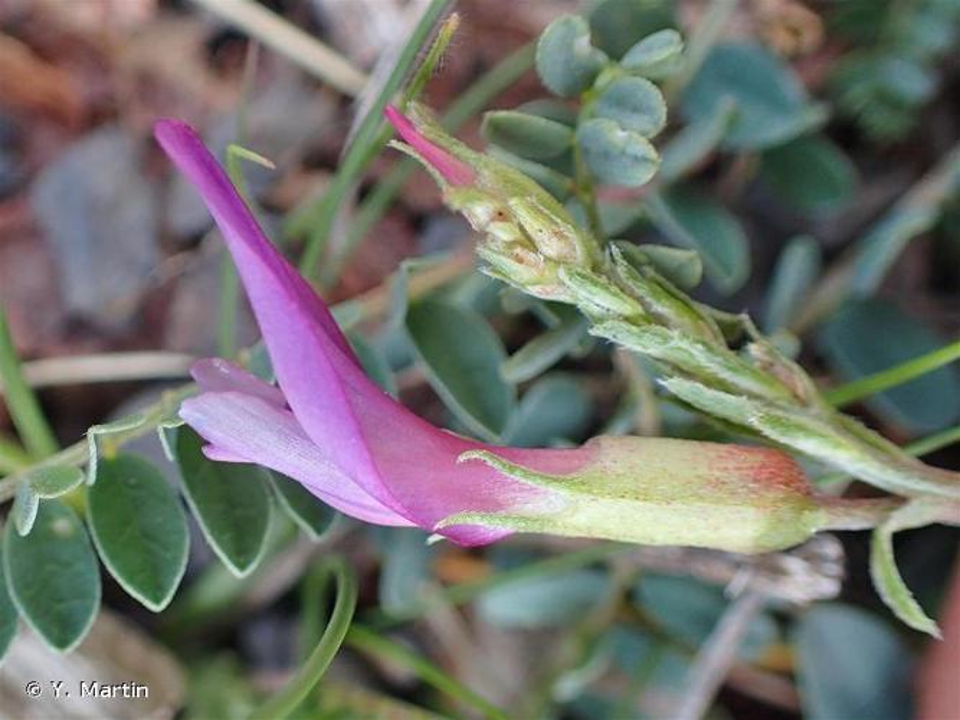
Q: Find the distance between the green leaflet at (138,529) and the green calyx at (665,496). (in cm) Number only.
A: 2
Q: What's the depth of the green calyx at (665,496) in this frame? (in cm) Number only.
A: 7
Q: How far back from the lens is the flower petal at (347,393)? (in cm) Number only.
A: 6
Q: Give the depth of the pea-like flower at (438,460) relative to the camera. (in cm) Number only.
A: 7
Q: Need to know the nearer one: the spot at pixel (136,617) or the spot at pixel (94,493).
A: spot at pixel (94,493)
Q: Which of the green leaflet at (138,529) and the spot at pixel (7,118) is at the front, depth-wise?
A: green leaflet at (138,529)
